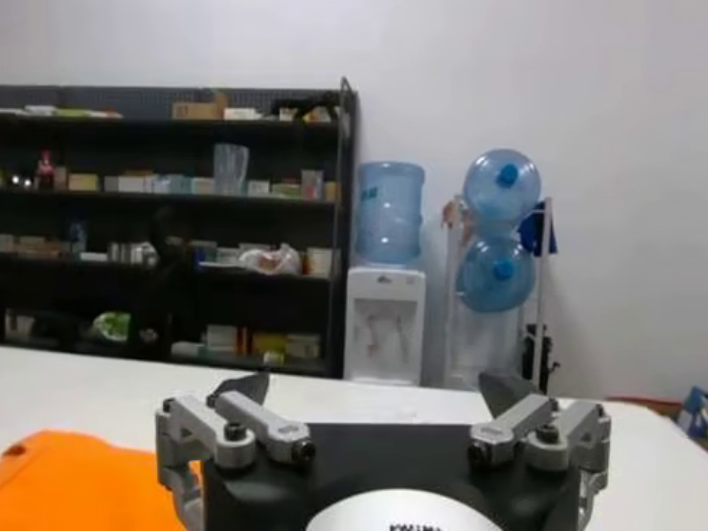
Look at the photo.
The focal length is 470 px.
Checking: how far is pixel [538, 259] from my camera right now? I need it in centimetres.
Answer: Roughly 175.3 centimetres from the viewpoint.
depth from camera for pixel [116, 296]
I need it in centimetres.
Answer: 224.5 centimetres.
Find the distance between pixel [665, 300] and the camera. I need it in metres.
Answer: Its depth is about 2.032 metres.
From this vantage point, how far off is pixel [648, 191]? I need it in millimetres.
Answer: 1998 millimetres or so.
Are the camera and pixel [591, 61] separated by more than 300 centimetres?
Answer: No
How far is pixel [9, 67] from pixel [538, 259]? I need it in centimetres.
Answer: Roughly 264.1 centimetres in a straight line.
